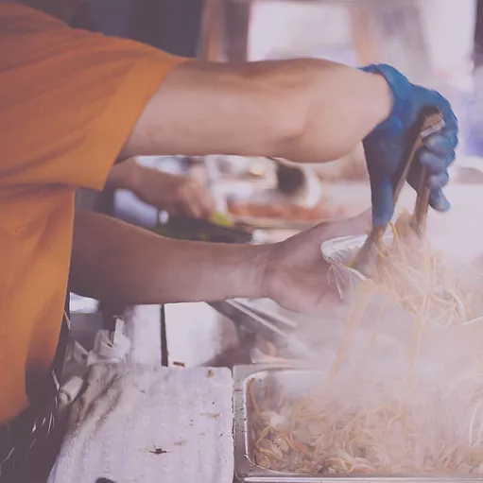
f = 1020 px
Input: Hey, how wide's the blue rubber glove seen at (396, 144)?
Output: 0.3 feet
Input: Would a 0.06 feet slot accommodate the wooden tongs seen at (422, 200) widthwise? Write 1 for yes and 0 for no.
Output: 0
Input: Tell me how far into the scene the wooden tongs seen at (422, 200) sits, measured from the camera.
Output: 4.1 feet
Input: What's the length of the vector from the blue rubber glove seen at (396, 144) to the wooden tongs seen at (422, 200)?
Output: 0.3 feet
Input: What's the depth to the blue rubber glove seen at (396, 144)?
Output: 3.9 feet
